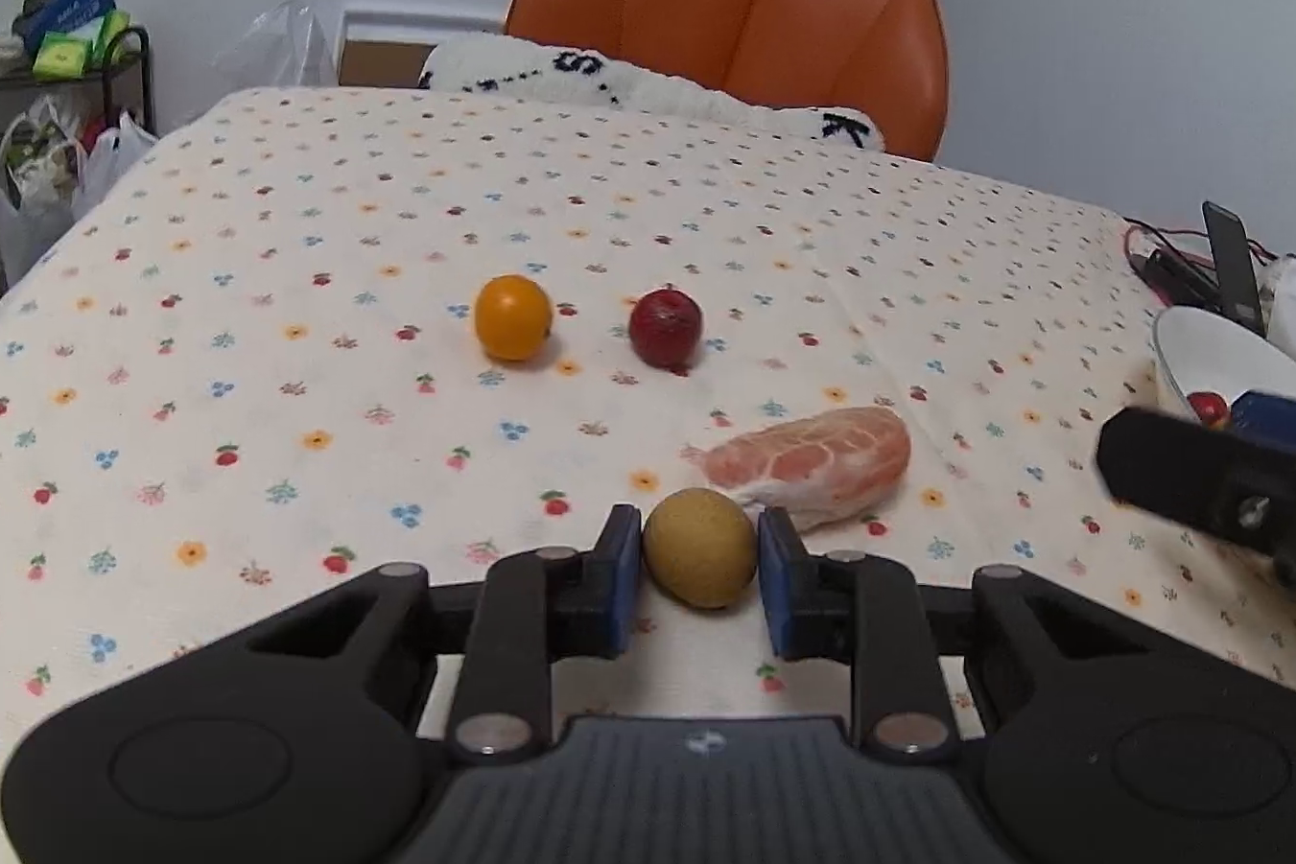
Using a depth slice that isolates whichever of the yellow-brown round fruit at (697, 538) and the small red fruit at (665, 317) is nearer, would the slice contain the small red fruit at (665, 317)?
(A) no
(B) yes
(A) no
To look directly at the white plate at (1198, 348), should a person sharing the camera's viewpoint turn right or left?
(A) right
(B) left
(A) right
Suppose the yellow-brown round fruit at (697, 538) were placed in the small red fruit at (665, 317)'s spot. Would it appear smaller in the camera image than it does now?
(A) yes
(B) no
(A) yes
